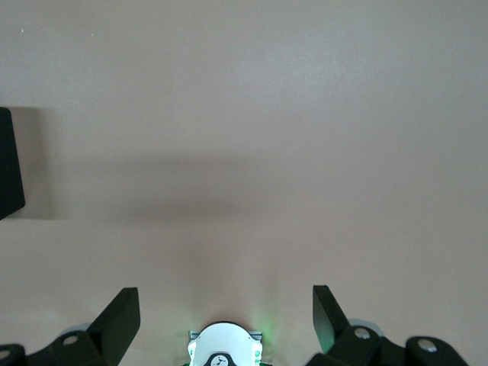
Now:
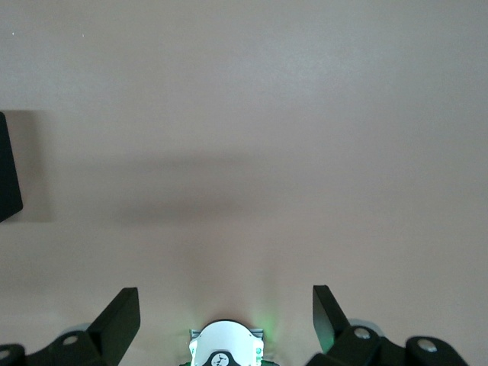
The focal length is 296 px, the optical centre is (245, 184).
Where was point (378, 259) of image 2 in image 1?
[378, 264]
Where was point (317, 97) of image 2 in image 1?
[323, 103]
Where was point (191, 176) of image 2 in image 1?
[195, 177]
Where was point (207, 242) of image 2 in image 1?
[208, 243]
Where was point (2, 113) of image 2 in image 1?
[8, 109]
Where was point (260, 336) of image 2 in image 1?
[259, 339]
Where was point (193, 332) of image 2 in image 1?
[192, 334]
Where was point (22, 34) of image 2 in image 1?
[31, 32]
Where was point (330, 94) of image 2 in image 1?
[335, 100]
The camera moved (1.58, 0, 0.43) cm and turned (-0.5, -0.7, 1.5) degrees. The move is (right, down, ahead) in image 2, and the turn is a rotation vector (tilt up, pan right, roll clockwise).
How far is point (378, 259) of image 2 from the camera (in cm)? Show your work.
In image 1: (378, 264)
Lens distortion: small
Without the rotation = (378, 264) rotated by (0.5, 0.7, -1.5) degrees = (384, 258)
Shift in x = 384 − 378 = 6 px, too small to triangulate
Depth ≈ 67.4 cm
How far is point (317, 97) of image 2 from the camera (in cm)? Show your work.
In image 1: (323, 103)
Lens distortion: small
Without the rotation = (323, 103) rotated by (0.5, 0.7, -1.5) degrees = (325, 98)
Shift in x = 325 − 317 = 8 px, too small to triangulate
Depth ≈ 58.8 cm
